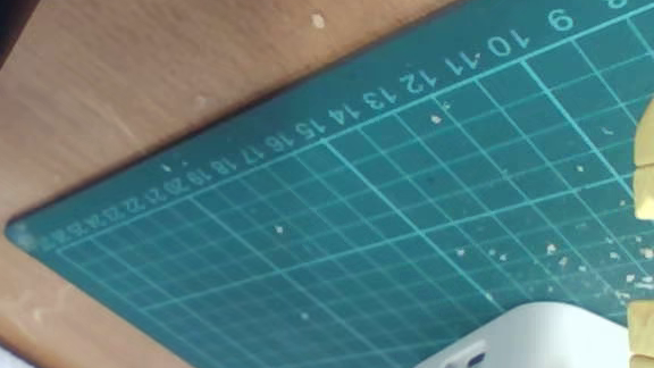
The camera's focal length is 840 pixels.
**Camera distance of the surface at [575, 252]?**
323 mm

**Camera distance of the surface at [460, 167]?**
301 mm

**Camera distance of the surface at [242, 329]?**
427 mm

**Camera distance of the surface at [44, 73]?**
311 mm

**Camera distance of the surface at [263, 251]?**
367 mm

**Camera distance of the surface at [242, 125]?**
308 mm

